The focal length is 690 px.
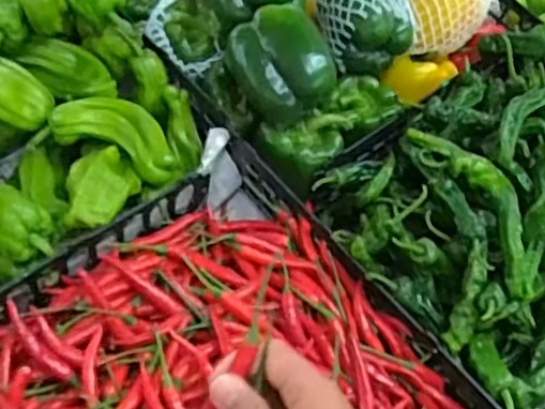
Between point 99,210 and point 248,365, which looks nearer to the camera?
point 248,365

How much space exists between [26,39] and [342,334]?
0.390 meters

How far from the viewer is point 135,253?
570 millimetres

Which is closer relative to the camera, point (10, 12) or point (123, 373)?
point (123, 373)

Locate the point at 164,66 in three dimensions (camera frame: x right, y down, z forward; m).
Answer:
(-0.106, -0.136, 0.683)

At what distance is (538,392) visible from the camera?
53.6cm

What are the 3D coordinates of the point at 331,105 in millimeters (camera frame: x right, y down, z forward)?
(61, -102, 704)

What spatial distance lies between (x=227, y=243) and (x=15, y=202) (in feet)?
0.559

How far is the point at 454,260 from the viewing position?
0.582 m

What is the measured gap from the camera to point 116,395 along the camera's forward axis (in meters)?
0.493

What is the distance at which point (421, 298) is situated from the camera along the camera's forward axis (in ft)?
1.874

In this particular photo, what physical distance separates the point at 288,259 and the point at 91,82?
256 millimetres

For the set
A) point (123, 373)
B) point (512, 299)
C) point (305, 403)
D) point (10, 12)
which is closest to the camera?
point (305, 403)

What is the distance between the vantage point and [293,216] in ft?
2.043

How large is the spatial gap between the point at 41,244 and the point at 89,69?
20.0 centimetres

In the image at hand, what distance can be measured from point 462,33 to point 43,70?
438 millimetres

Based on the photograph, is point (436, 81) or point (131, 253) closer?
point (131, 253)

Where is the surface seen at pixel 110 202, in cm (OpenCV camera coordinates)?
(-12.9, -0.1, 56.1)

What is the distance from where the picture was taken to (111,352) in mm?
505

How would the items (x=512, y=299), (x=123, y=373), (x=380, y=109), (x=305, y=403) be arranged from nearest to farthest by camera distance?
(x=305, y=403)
(x=123, y=373)
(x=512, y=299)
(x=380, y=109)

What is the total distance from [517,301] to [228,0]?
1.279ft

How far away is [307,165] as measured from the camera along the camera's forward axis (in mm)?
634

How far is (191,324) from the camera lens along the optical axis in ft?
1.730
